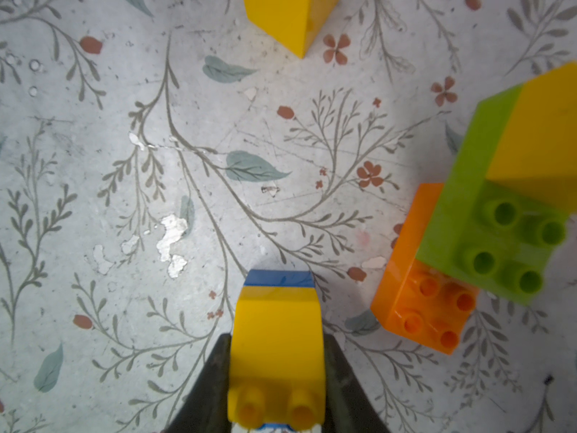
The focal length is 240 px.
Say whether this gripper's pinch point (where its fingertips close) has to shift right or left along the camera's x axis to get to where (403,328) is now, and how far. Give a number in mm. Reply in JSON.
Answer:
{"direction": "right", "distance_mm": 52}

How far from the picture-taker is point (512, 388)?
0.133 metres

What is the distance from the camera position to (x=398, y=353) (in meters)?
0.130

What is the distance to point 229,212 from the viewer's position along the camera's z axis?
0.399 feet

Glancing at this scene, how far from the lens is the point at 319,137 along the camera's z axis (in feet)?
0.390

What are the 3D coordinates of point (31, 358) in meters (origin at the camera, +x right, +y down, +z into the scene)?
(-0.142, 0.073, 0.127)

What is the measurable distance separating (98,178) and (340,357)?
135 millimetres

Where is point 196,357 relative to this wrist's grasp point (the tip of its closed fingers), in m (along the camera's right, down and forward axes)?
(-0.045, 0.021, 0.033)

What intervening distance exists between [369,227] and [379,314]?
0.125 feet

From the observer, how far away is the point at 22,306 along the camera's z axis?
0.408ft

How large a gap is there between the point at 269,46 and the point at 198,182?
0.070 meters

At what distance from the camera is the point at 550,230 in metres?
0.084

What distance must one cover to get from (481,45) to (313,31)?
0.079 meters

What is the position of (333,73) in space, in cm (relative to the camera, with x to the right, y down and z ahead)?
(2.1, -6.4, 11.6)

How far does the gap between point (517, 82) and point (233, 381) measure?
0.563 feet

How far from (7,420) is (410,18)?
29.1cm

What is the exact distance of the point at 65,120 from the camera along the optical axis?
0.379 ft

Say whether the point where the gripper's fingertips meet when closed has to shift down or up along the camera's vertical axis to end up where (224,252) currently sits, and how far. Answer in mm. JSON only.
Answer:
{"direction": "up", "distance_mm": 32}

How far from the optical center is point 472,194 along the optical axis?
8.6 centimetres

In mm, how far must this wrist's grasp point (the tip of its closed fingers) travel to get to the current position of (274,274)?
33

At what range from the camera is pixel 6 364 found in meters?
0.127

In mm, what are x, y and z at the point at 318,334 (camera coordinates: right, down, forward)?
(10, 39, 87)
